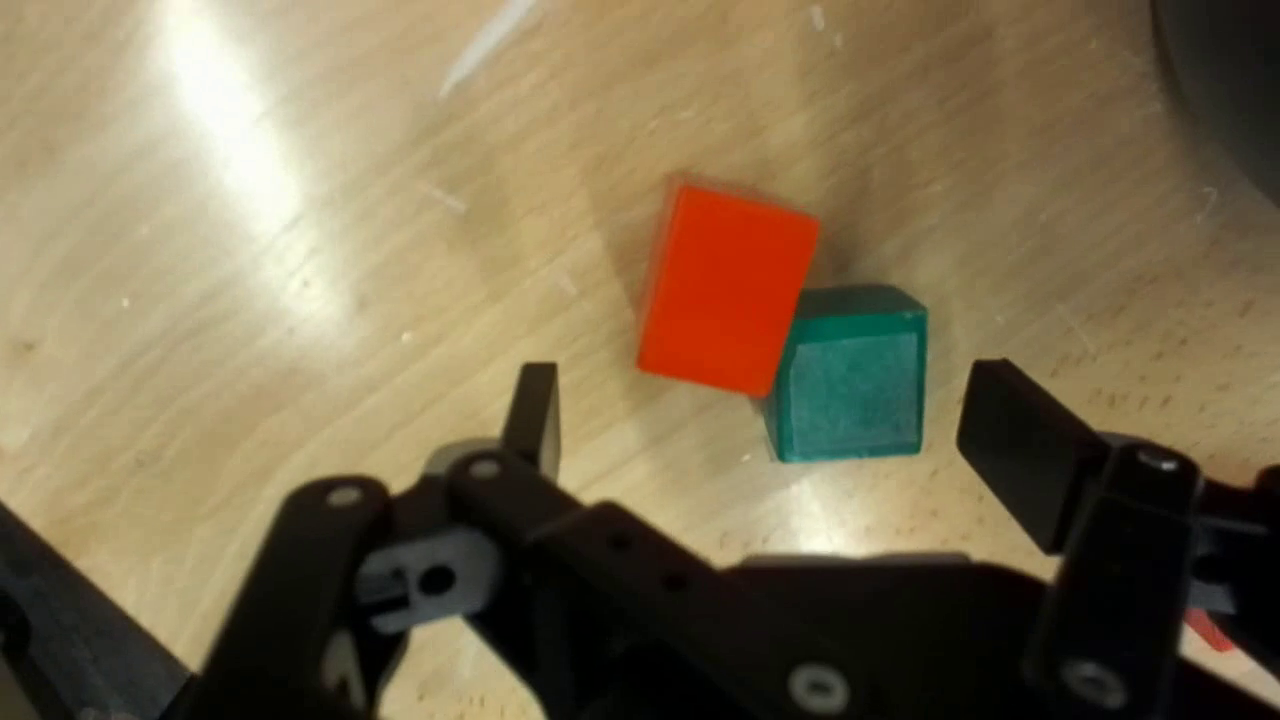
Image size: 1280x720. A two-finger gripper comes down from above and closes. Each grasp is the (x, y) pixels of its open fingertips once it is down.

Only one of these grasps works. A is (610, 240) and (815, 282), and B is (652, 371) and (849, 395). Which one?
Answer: A

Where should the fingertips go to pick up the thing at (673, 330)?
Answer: [[603, 239], [819, 291]]

